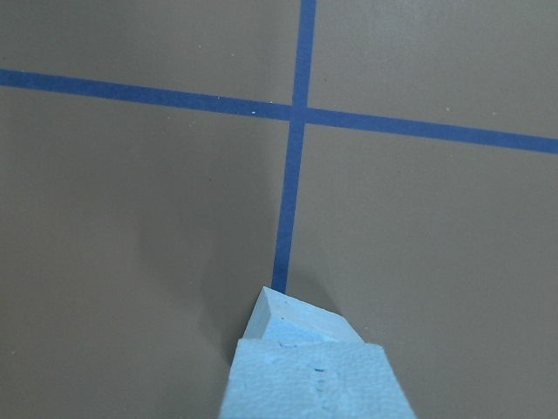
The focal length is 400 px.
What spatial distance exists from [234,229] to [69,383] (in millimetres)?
148

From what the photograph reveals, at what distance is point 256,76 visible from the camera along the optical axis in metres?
0.258

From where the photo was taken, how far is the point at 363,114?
265 millimetres

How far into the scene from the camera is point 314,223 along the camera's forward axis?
0.877 feet

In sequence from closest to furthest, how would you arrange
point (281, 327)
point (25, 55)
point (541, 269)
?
point (281, 327), point (25, 55), point (541, 269)

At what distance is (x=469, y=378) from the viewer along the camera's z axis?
0.284 meters

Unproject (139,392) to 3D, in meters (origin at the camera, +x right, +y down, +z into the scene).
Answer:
(-0.092, 0.120, 0.267)

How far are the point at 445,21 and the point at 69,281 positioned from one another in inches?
11.67

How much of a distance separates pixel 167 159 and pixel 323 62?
117mm

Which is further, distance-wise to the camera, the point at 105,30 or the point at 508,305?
the point at 508,305

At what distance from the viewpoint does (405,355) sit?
0.914 ft

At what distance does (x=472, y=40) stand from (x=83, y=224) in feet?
0.916

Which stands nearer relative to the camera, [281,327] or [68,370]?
[281,327]

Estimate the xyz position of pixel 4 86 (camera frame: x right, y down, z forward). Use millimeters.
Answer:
(-168, -76, 247)

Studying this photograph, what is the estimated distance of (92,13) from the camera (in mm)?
247

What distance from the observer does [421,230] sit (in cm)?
27.3

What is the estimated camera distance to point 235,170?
261 mm

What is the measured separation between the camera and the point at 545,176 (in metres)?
0.277

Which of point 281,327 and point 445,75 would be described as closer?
point 281,327

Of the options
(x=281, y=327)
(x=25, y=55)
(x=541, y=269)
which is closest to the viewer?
(x=281, y=327)

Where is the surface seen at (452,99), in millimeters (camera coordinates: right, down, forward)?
(115, -74, 268)

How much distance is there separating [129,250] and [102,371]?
8.2 centimetres

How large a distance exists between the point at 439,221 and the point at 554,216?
0.083 m
